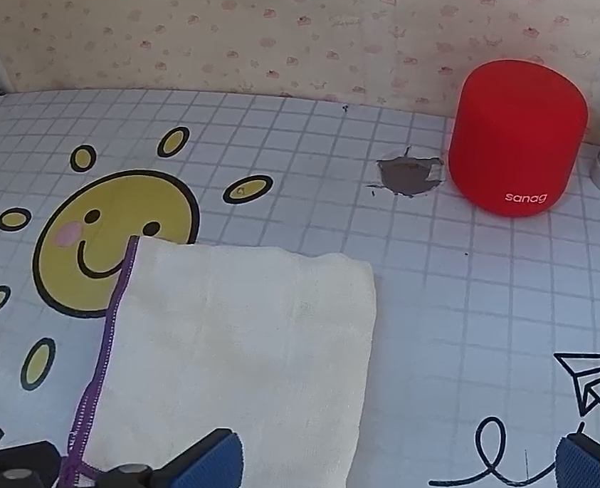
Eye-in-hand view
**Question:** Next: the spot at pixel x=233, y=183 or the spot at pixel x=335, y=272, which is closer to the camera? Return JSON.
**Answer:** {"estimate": "spot at pixel x=335, y=272"}

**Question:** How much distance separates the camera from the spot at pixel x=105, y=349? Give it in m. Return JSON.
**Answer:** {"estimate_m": 0.263}

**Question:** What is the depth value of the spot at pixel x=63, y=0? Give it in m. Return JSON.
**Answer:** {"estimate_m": 0.374}

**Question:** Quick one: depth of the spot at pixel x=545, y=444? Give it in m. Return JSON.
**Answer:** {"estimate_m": 0.227}

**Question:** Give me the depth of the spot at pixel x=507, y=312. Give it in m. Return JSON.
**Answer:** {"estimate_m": 0.276}

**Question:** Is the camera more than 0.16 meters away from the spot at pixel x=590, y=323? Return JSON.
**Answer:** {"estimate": true}

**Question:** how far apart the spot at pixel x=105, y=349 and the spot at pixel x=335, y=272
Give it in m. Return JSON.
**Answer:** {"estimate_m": 0.129}

